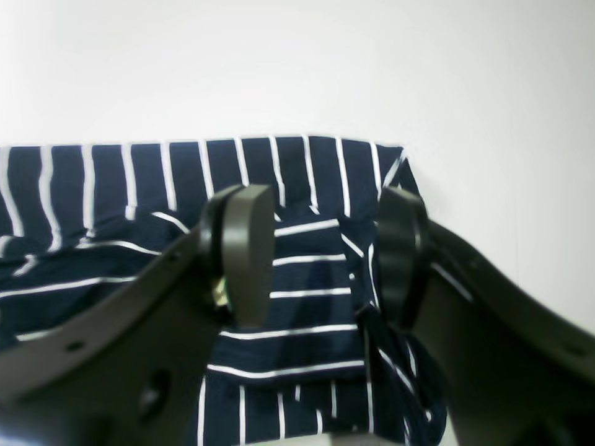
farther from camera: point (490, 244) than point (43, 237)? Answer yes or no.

yes

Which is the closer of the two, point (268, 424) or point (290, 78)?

point (268, 424)

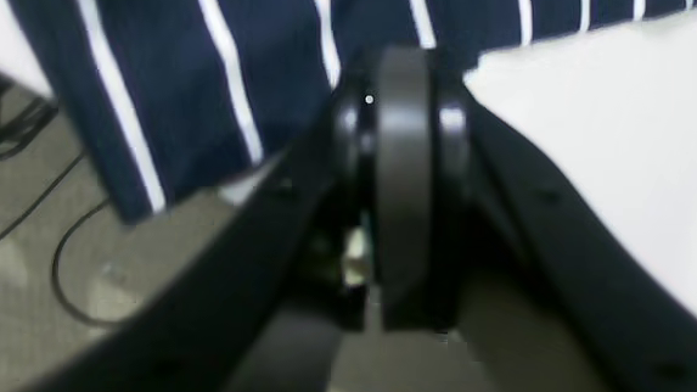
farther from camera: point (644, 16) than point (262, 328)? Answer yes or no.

yes

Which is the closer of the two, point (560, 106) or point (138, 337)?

point (138, 337)

